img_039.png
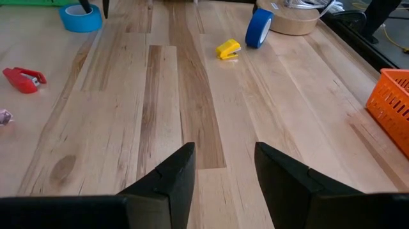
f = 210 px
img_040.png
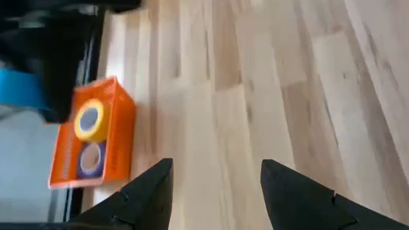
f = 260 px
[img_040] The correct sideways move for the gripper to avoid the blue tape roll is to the right.
